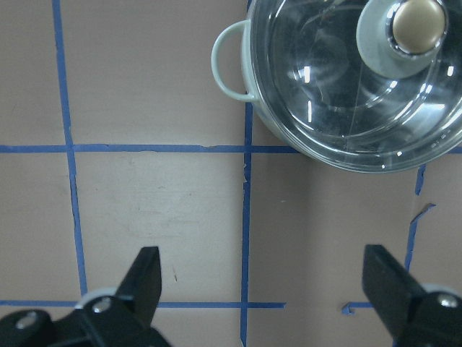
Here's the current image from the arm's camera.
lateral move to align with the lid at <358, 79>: 0.122 m to the right
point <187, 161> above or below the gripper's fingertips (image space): above
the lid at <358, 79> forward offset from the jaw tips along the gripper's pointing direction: 0.257 m
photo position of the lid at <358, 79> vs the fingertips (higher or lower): higher
